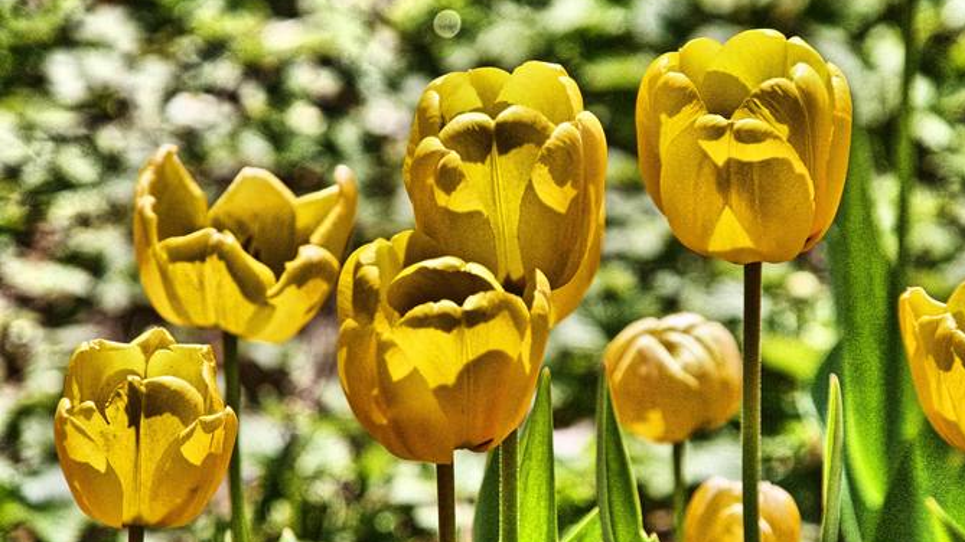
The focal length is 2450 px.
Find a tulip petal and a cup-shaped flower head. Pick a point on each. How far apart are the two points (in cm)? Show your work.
Tulip petal: at (736, 190), depth: about 68.1 cm
Cup-shaped flower head: at (511, 175), depth: about 66.9 cm
Difference in the image plane: about 6.2 cm
Depth difference = 68.1 - 66.9 = 1.2 cm
Straight-line distance = sqrt(difference in the image plane^2 + depth difference^2) = sqrt(6.2^2 + 1.2^2) = 6.3 cm
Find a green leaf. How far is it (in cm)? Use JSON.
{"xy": [867, 332], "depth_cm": 86.4}
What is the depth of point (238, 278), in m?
0.77
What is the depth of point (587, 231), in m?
0.68
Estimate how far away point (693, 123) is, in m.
0.68
